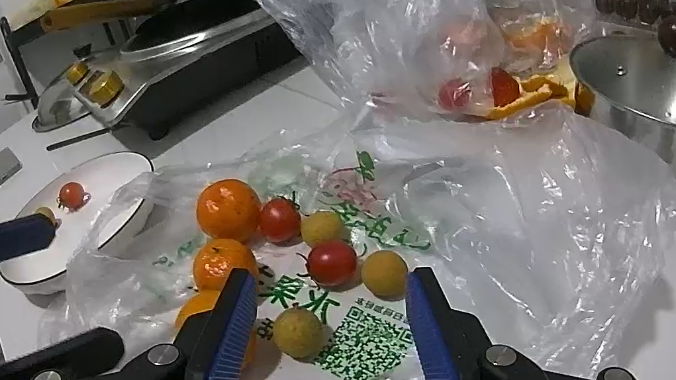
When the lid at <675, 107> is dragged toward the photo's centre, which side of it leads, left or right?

left

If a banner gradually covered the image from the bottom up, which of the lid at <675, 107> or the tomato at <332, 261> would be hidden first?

the tomato

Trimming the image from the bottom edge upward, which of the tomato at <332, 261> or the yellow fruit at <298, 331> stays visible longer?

the tomato

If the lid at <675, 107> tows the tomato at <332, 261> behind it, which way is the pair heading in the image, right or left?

right

